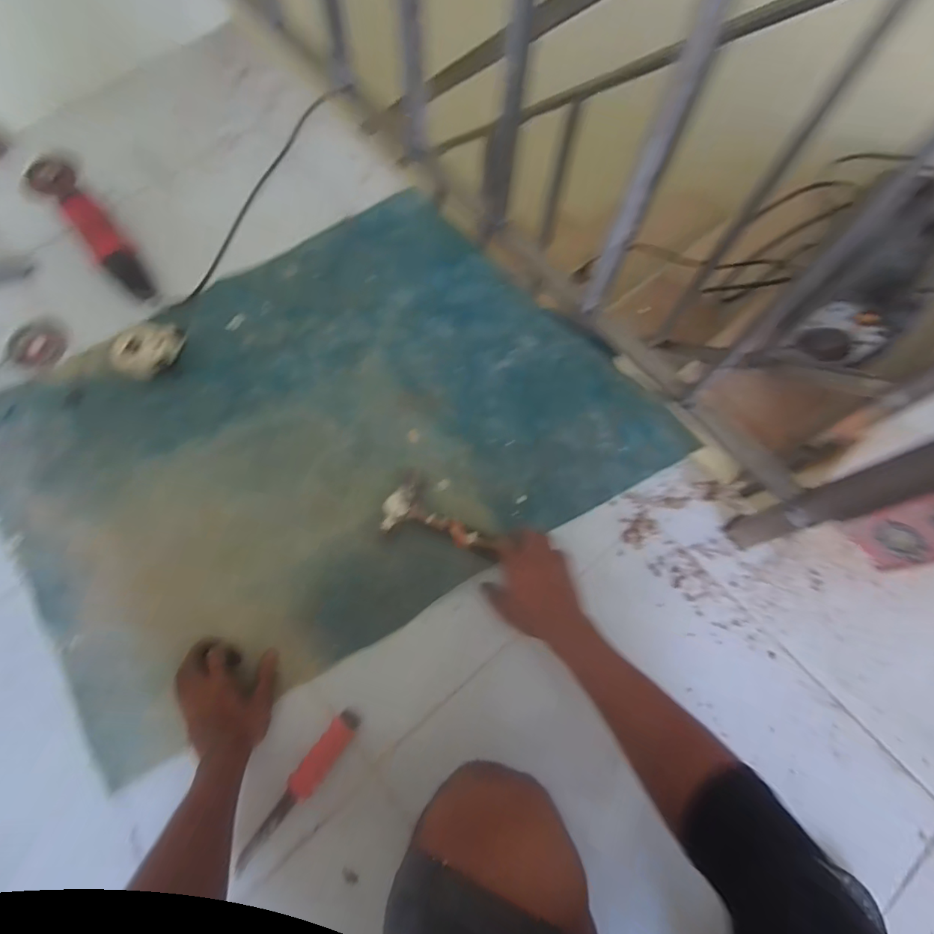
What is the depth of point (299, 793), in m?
0.587
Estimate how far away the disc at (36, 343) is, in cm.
79.7
